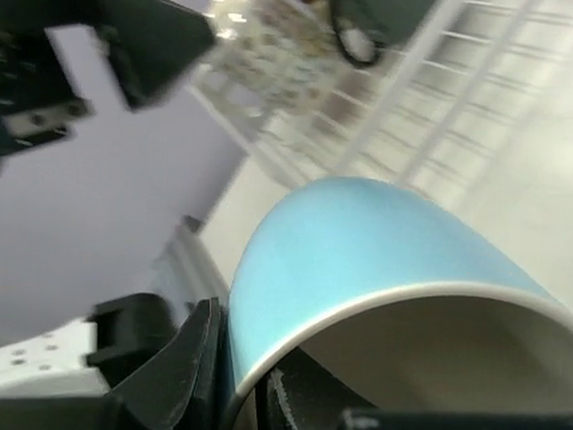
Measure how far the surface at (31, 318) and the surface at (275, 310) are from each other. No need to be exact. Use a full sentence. The distance separating the surface at (31, 318) and the surface at (275, 310) is roughly 73 centimeters.
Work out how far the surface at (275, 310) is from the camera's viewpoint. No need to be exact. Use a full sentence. Along the camera's viewing axis, the surface at (275, 310) is 10 centimeters out.
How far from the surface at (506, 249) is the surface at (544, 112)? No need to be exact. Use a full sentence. The straight-line distance between the surface at (544, 112) and the surface at (506, 249) is 10 centimeters.
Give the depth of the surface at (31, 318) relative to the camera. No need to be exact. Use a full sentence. Relative to the camera, the surface at (31, 318) sits at a depth of 72 centimeters.
